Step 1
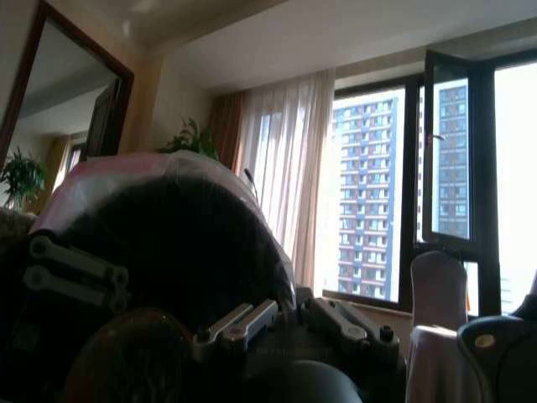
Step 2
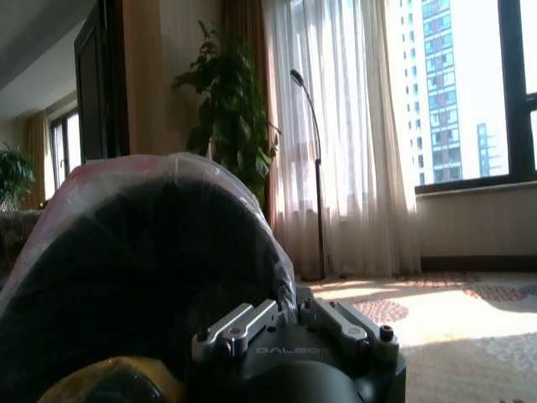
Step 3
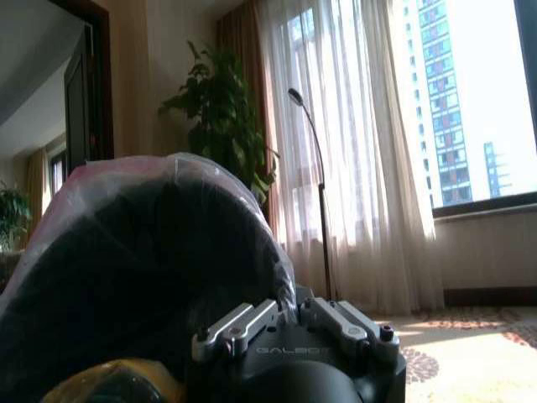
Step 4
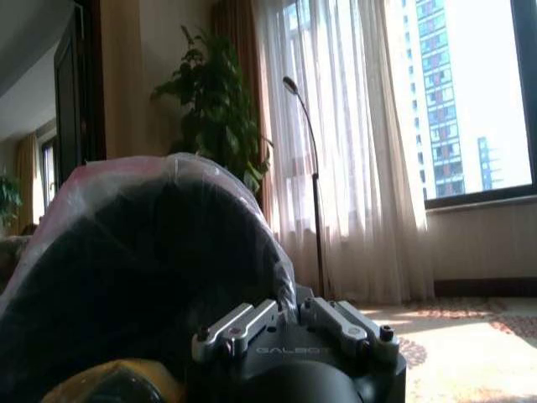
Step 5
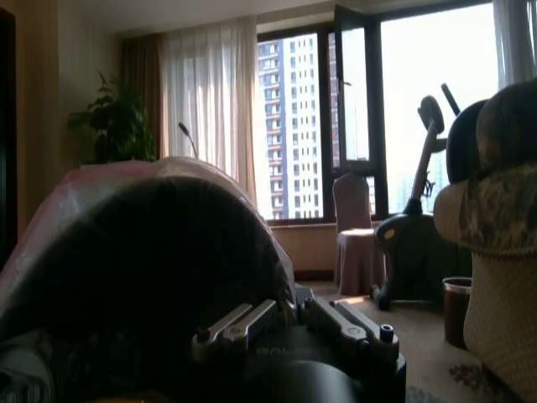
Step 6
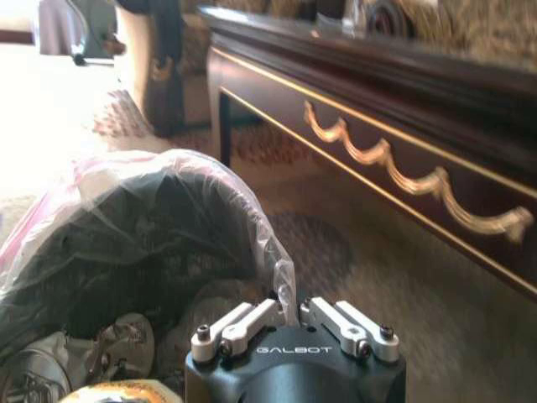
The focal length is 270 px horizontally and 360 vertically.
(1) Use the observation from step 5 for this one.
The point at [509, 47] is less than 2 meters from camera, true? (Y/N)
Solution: N.
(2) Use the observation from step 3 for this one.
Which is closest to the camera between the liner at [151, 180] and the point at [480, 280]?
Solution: The nearer one is the liner at [151, 180].
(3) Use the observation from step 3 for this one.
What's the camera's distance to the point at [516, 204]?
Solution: I'd estimate 1.79 meters.
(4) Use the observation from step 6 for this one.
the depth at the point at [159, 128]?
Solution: Roughly 1.43 meters from the viewpoint.
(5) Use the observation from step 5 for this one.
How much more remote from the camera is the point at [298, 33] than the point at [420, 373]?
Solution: My estimate is 2.09 meters.
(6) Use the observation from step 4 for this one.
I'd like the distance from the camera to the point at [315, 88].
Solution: Close to 2.38 meters.
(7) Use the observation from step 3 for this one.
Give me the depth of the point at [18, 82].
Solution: Roughly 3.14 meters.
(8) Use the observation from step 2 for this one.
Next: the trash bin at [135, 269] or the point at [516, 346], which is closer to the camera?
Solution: That would be the trash bin at [135, 269].
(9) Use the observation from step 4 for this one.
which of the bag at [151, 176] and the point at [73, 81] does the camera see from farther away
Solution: The farther one is the point at [73, 81].
